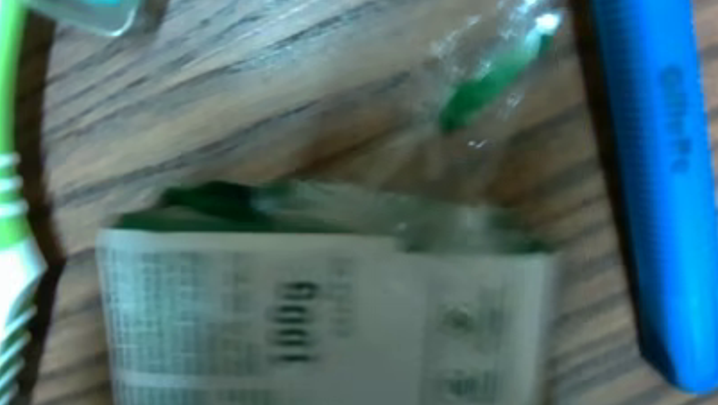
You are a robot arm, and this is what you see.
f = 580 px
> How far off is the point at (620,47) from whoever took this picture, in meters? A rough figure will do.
around 0.09m
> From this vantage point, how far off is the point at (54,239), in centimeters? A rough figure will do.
around 10cm
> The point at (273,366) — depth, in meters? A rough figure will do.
around 0.07m
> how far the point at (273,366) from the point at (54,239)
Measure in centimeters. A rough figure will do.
around 5cm
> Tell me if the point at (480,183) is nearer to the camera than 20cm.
yes
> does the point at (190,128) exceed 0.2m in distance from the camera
no
